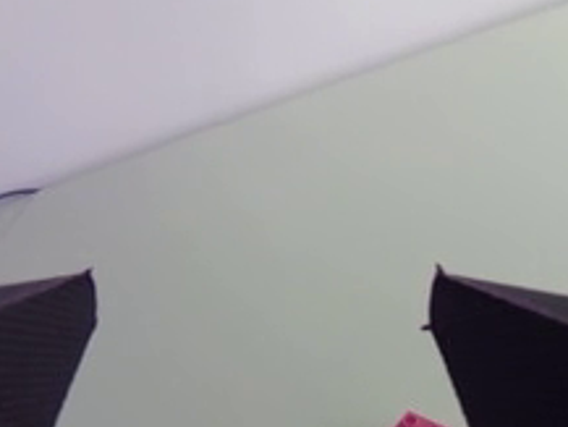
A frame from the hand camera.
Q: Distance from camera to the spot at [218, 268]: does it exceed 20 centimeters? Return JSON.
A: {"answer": true}
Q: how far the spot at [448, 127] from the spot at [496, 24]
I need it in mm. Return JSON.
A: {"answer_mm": 238}
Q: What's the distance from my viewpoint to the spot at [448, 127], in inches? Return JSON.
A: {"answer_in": 24.6}
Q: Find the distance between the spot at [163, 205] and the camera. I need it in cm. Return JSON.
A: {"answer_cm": 70.1}
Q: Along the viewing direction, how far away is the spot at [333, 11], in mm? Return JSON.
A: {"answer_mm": 727}
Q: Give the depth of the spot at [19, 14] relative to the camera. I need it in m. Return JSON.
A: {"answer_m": 0.684}
